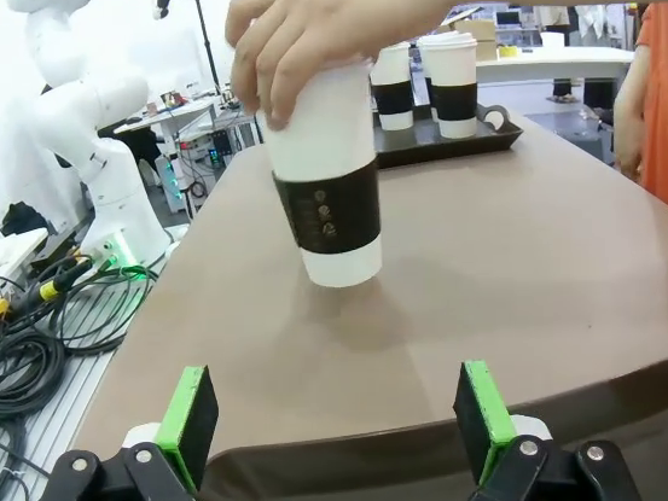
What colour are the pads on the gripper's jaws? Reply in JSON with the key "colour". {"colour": "green"}
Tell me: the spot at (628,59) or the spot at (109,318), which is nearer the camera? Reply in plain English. The spot at (109,318) is the nearer one.
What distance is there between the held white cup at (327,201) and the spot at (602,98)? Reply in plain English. They're about 448.3 centimetres apart.
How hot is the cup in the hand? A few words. Can't tell from a photo.
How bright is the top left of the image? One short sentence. It is very bright and looks washed out.
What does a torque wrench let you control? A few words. How tightly a fastener is turned.
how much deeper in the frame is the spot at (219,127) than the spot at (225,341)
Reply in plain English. 211.8 centimetres, approximately.
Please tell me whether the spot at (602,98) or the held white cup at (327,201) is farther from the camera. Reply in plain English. It's the spot at (602,98).
